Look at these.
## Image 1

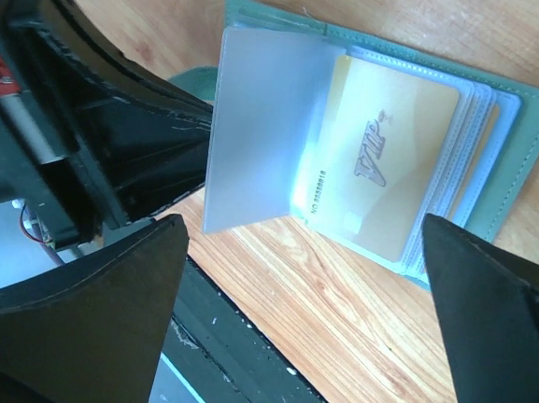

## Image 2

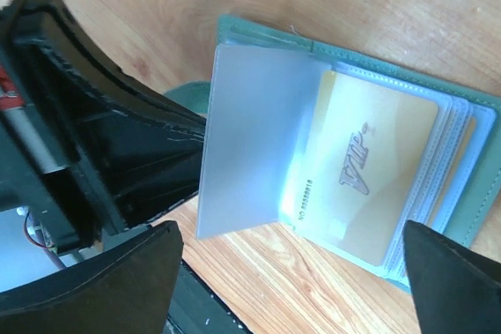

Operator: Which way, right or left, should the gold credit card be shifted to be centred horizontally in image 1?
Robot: Left
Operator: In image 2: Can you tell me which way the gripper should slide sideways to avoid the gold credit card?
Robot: Left
